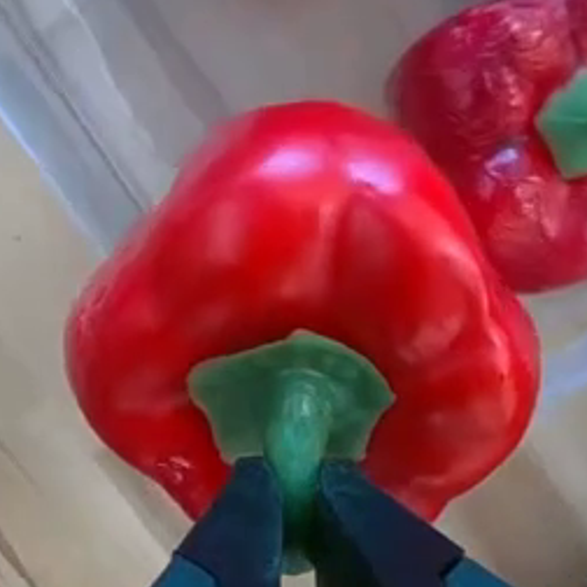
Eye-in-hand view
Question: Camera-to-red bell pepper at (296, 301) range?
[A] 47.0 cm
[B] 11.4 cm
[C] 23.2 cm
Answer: B

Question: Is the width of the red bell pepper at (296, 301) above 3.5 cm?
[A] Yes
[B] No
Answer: A

